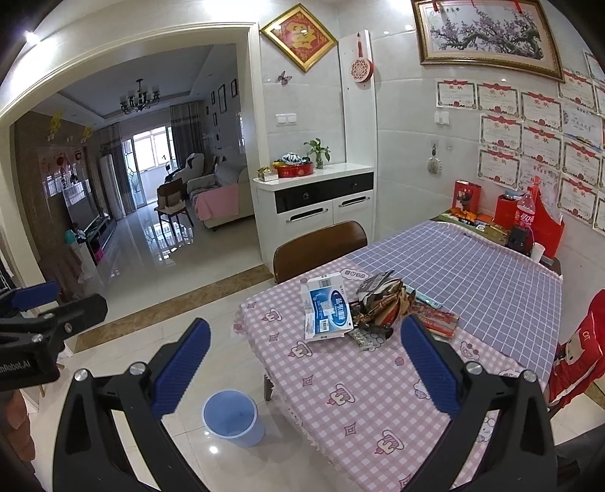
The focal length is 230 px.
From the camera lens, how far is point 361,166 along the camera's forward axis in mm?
1719

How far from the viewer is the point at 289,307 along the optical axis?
64.0 cm

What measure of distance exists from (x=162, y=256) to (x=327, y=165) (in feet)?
7.198

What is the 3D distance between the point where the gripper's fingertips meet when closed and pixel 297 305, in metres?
0.525

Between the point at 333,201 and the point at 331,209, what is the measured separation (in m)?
0.054

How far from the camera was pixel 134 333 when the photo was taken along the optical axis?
139.4 cm

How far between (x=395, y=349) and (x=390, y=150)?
1478mm

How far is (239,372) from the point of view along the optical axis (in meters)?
1.173

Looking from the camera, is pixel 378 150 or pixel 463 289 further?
pixel 378 150

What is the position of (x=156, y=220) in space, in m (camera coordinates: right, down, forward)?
(-2.827, -0.614, 3.766)

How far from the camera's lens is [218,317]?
157.6cm

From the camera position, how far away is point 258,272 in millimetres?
2068

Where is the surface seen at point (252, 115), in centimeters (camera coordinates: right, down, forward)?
(-36.8, -94.4, 139.3)

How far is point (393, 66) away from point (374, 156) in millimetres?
751

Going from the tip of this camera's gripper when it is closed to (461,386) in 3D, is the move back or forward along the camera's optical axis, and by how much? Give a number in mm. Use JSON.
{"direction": "back", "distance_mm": 68}

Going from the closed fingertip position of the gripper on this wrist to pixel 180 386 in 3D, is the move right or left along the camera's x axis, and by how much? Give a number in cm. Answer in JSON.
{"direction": "left", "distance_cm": 5.4}

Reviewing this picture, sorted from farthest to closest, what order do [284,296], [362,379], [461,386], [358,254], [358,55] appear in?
[358,55] → [358,254] → [284,296] → [362,379] → [461,386]

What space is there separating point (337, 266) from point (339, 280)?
20.1 cm

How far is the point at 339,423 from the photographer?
0.340m

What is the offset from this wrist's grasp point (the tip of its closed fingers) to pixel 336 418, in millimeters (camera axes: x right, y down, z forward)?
(57, 271, 222)

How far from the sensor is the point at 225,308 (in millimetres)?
1665

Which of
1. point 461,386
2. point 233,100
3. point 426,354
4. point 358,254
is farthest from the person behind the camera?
point 233,100

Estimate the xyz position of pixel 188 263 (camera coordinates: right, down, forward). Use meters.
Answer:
(-1.249, 0.120, 2.293)

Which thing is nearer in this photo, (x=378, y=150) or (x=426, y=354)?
(x=426, y=354)

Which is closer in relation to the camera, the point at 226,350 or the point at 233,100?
the point at 226,350

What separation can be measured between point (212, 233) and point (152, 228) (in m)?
1.483

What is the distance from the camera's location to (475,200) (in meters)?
1.042
